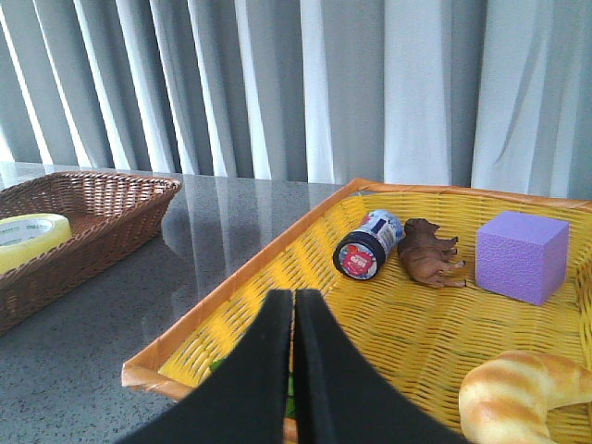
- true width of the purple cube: 3 inches
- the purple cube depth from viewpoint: 16 inches
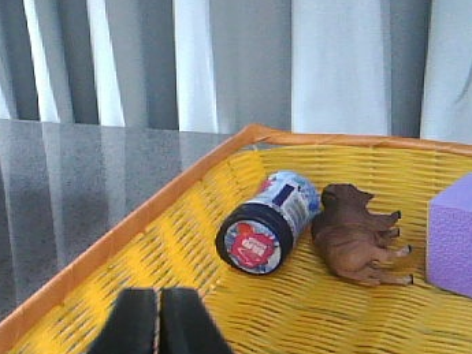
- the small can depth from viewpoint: 18 inches
